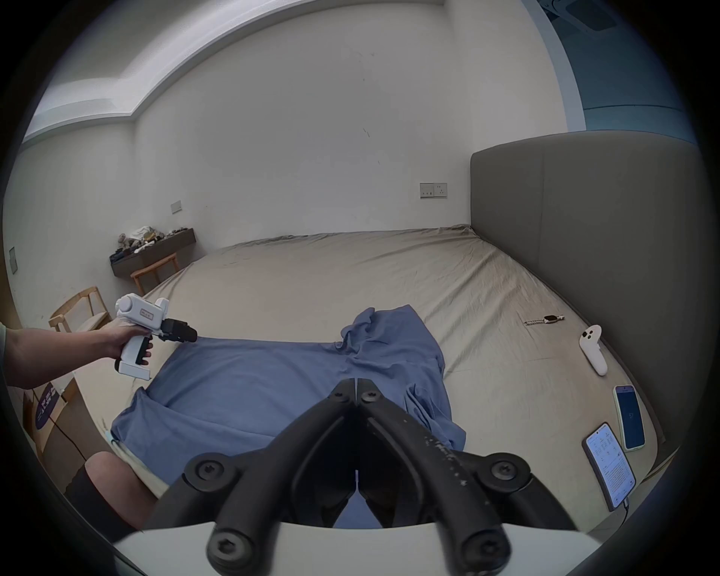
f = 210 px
3D distance between the bed at (351, 279) and the spot at (262, 325) (centimetres) = 33.6
camera range to the blue short-sleeved shirt at (272, 389) (centimetres) = 33.5
the wristwatch at (545, 320) depth from viewpoint (centimetres) = 40.3
the bed at (351, 279) camera range (centimetres) = 73.0
depth difference (the spot at (288, 314) farther than the spot at (213, 381)) (centimetres) = 22.2
the spot at (229, 150) distance from viewpoint (centimetres) = 117.4
